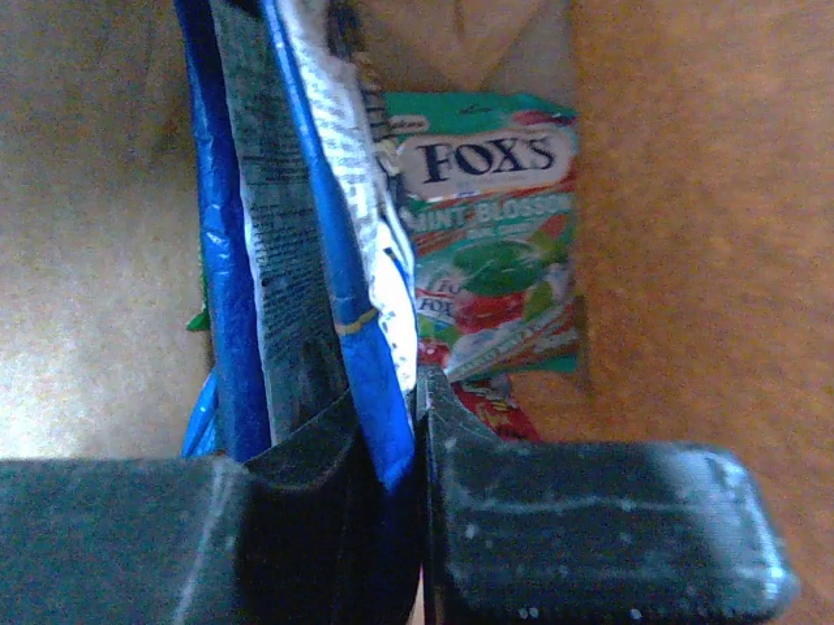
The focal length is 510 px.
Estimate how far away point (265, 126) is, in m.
0.142
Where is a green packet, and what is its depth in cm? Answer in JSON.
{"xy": [488, 159], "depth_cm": 27.1}
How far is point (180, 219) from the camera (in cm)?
22.9
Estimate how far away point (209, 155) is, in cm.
14.1
